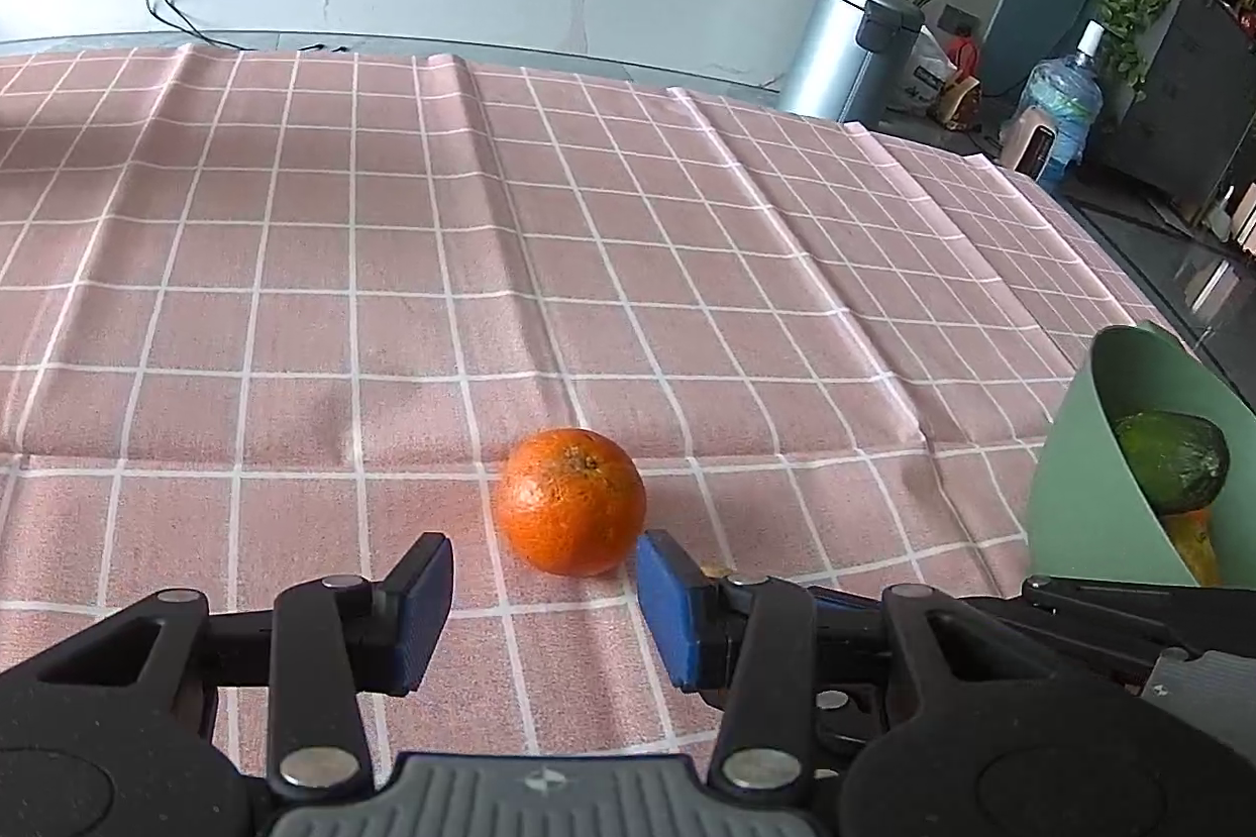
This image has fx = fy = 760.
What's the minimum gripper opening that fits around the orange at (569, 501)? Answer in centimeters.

4.4cm

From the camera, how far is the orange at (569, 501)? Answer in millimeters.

201mm

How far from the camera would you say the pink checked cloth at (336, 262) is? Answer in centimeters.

30.1cm

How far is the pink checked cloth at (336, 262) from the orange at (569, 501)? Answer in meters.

0.157m

